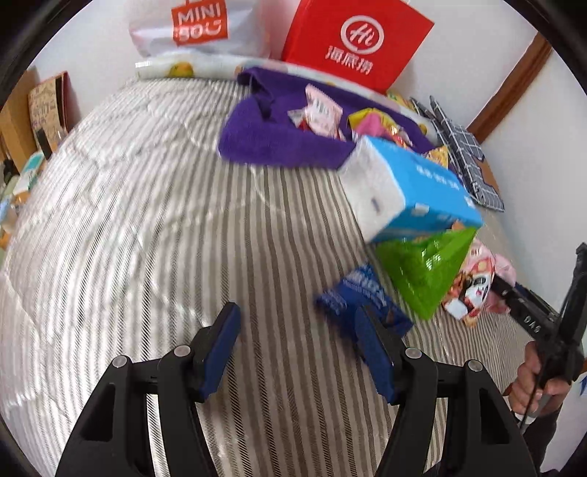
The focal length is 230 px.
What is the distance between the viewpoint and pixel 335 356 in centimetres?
12.7

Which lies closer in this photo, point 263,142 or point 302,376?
point 302,376

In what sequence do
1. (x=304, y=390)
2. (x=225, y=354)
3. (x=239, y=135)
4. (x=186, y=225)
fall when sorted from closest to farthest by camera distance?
1. (x=225, y=354)
2. (x=304, y=390)
3. (x=186, y=225)
4. (x=239, y=135)

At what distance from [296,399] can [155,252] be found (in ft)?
0.401

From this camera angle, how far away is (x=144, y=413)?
0.166 ft

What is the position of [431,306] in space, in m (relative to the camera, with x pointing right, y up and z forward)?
(0.107, -0.046, 0.154)

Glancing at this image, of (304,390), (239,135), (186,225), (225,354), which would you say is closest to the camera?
(225,354)

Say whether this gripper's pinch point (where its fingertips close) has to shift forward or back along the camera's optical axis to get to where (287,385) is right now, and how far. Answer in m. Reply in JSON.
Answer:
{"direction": "back", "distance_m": 0.021}

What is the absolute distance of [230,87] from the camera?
0.274 meters

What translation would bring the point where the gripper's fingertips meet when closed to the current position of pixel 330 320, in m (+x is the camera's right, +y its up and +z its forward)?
(0.021, -0.011, 0.008)

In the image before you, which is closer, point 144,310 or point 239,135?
point 144,310

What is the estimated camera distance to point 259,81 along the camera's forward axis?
0.800 ft

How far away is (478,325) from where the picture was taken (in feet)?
0.615

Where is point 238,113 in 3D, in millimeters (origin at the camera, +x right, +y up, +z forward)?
(-52, 120, 168)

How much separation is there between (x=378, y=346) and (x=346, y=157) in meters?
0.181

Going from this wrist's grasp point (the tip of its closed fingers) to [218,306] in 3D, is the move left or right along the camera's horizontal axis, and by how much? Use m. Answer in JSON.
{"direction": "left", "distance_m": 0.045}

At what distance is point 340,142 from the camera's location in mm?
194

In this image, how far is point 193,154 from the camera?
0.176 m

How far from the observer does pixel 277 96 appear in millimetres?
280

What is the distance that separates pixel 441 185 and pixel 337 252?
124 millimetres

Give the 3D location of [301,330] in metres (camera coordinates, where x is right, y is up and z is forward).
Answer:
(0.002, -0.048, 0.130)

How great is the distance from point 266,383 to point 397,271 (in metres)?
0.128

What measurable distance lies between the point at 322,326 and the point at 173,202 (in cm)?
13.5

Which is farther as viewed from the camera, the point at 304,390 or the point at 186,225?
the point at 186,225

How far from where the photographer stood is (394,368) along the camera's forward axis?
6.6 centimetres

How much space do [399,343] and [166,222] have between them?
15.3 centimetres

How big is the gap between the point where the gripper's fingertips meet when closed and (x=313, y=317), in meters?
0.014
